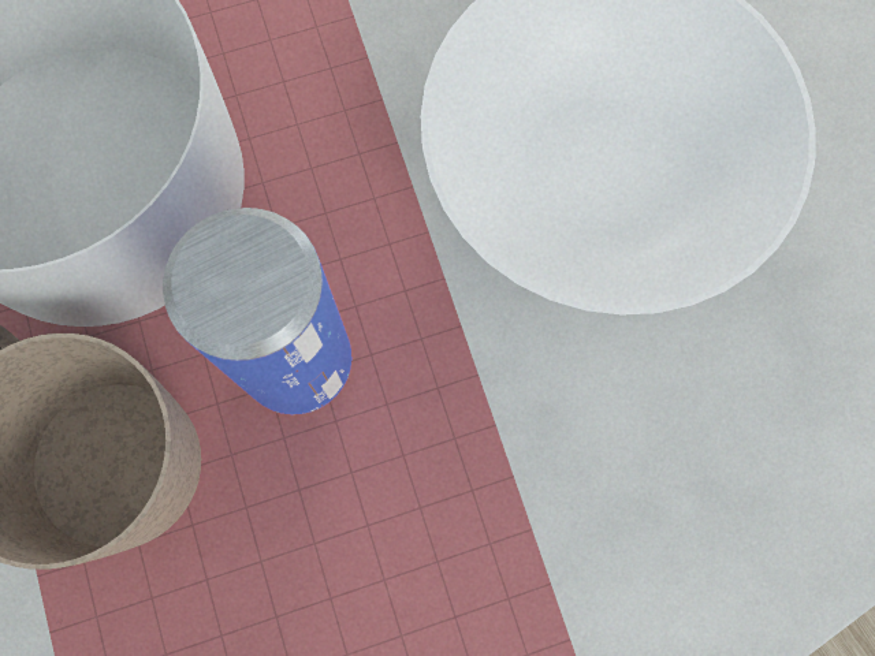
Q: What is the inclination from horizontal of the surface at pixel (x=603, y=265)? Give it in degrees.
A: 34
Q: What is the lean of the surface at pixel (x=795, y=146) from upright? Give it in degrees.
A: 24
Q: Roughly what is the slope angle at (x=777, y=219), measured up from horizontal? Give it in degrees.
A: 66
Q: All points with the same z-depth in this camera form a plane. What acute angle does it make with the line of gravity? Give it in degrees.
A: 76
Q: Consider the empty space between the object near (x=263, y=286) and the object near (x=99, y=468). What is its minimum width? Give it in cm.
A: 2
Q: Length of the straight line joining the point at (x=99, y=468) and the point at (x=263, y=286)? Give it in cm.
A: 17
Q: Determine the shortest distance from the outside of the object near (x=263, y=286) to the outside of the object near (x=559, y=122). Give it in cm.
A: 6
